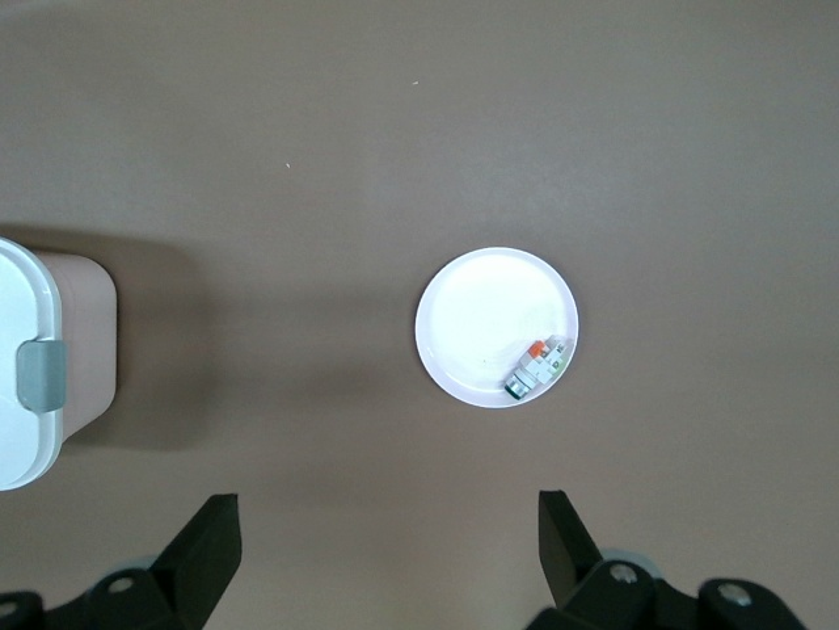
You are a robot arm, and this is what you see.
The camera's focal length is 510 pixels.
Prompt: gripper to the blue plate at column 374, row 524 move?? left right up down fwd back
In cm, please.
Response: Not in the image.

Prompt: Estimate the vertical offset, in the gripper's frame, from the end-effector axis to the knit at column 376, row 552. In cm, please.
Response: Not in view.

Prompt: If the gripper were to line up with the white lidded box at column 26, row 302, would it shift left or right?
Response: Left.

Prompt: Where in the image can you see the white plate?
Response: column 477, row 315

